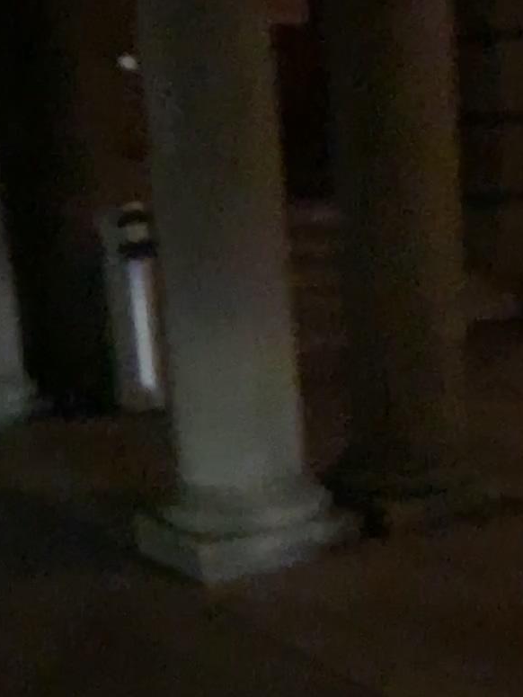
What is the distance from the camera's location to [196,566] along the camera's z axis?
451cm

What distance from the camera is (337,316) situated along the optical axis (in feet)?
16.5

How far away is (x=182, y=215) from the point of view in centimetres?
456

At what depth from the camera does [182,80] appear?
14.6 ft

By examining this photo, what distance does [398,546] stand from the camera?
4602 millimetres

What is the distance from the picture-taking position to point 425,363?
16.2 feet

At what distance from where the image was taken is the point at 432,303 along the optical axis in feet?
16.1
